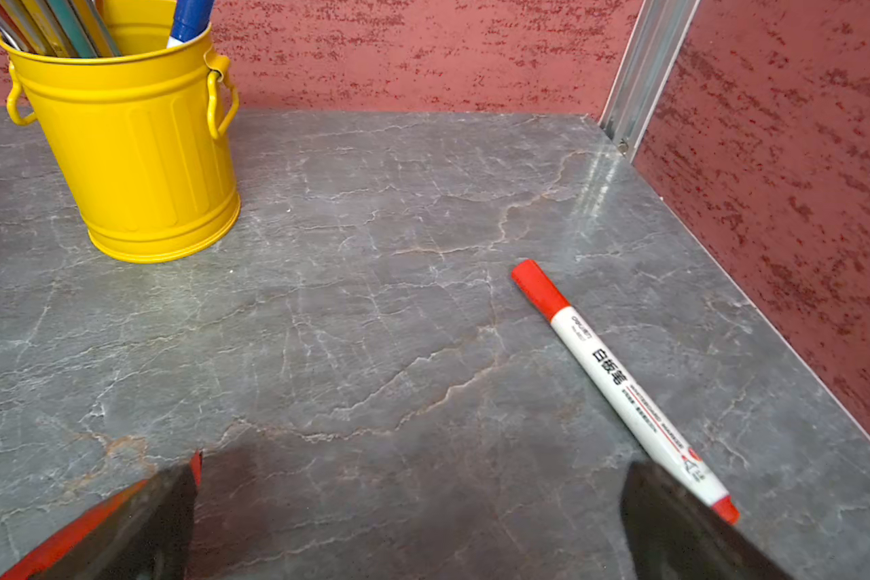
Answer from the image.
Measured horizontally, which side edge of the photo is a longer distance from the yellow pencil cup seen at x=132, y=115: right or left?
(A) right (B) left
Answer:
(A) right
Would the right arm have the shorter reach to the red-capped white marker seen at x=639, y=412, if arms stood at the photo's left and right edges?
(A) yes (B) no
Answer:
(A) yes
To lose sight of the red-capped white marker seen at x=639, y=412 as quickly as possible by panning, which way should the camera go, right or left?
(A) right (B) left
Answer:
(B) left
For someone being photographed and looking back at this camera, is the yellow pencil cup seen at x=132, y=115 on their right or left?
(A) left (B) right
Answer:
(B) right
